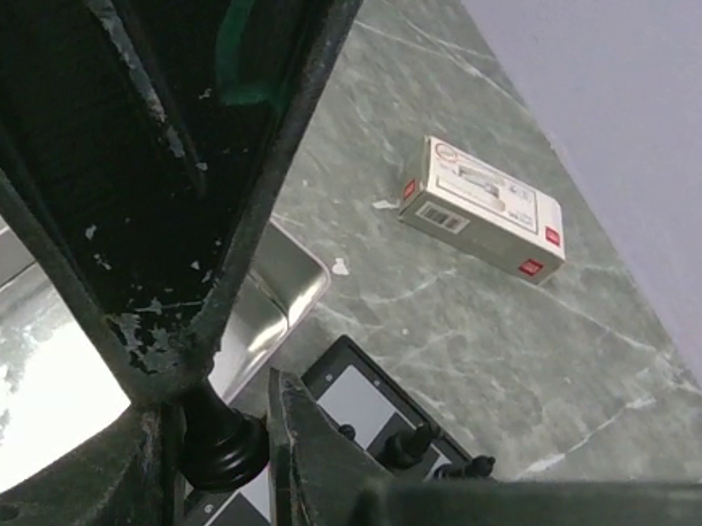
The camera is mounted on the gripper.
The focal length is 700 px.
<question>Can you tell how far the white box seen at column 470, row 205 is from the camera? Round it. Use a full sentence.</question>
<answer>The white box has a depth from the camera of 45 cm.</answer>
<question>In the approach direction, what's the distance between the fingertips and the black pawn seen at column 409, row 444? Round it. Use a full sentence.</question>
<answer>Along the tool axis, the black pawn seen at column 409, row 444 sits beyond the tool tip by 8 cm.</answer>
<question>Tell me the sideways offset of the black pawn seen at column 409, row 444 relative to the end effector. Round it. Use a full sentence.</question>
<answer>Lining my fingers up with the black pawn seen at column 409, row 444 takes a sideways move of 8 cm right.</answer>
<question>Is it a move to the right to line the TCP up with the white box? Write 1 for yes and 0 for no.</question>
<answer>1</answer>
